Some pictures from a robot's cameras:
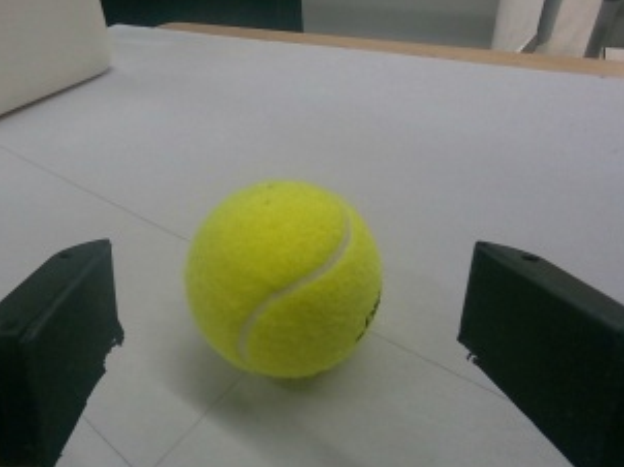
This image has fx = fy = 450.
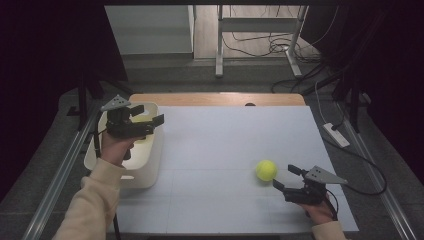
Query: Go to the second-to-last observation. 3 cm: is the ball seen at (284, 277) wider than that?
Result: Yep
